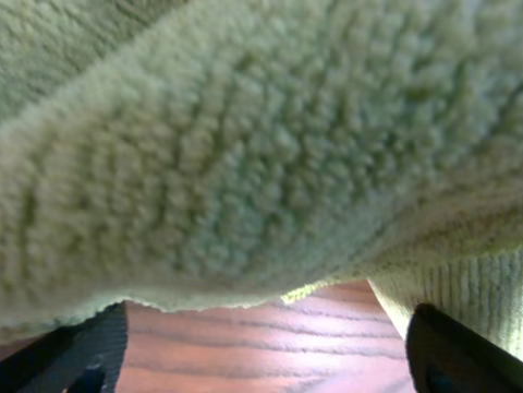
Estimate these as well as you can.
How would you describe where the cloth at column 198, row 153 is, relative to the fingers, on all three gripper axes? No need to be exact. Spell it out.
Answer: Left: nine millimetres, up: fifty-four millimetres and back: eighteen millimetres.
